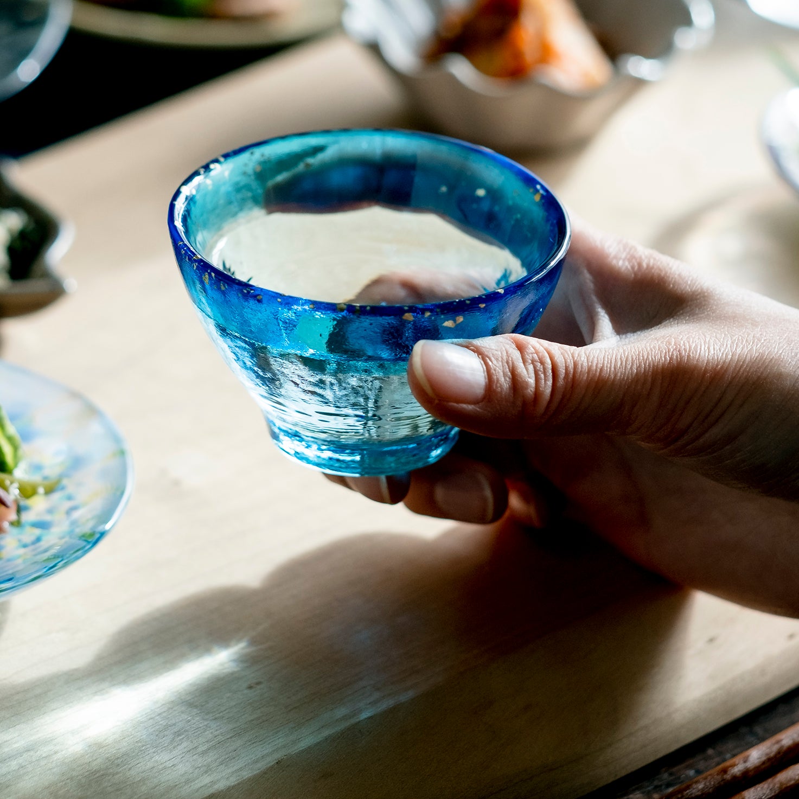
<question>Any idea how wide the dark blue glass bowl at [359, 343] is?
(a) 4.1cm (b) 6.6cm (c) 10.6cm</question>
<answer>(b)</answer>
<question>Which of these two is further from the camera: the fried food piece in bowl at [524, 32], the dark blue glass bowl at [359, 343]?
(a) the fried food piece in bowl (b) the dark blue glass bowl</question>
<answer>(a)</answer>
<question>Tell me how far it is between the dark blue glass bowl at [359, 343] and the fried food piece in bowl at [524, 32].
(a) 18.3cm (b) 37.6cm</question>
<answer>(a)</answer>
